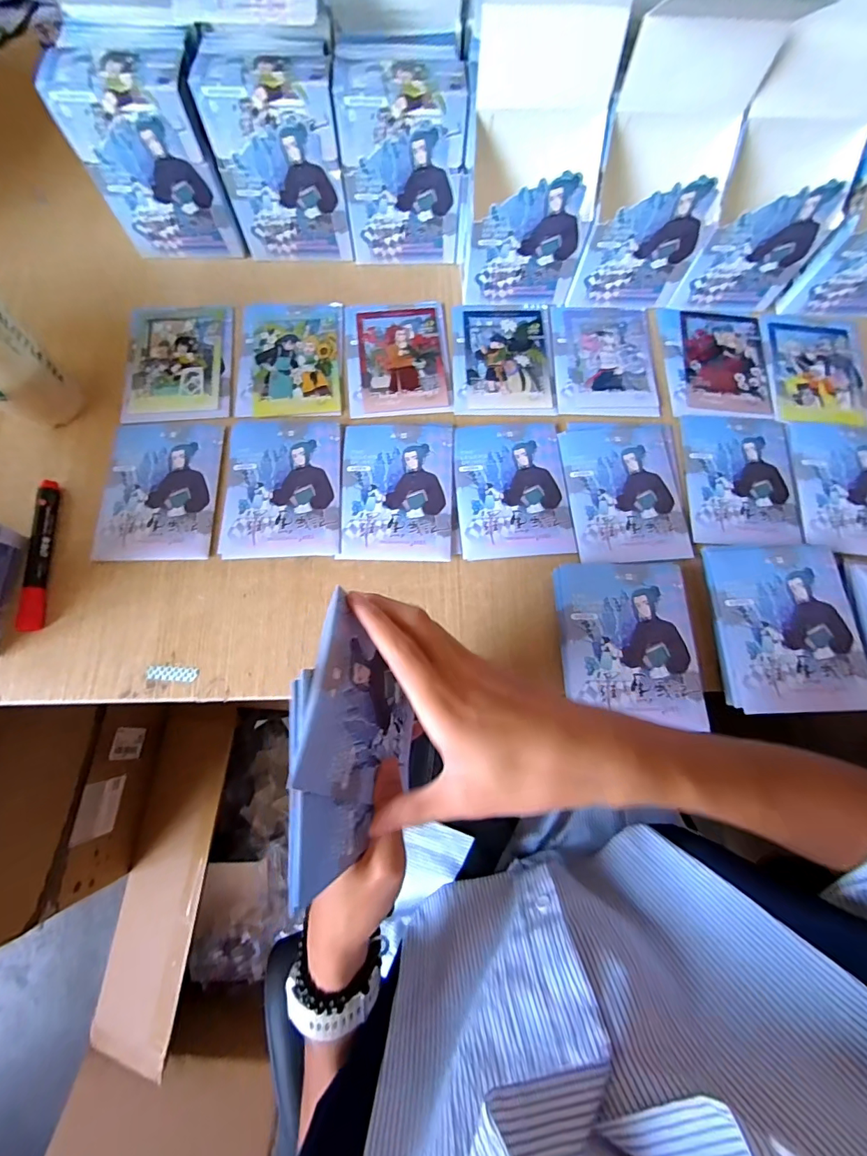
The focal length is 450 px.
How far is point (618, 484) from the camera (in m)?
0.45
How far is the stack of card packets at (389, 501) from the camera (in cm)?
44.9
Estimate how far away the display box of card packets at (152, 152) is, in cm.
46.0
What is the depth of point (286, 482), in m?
0.45
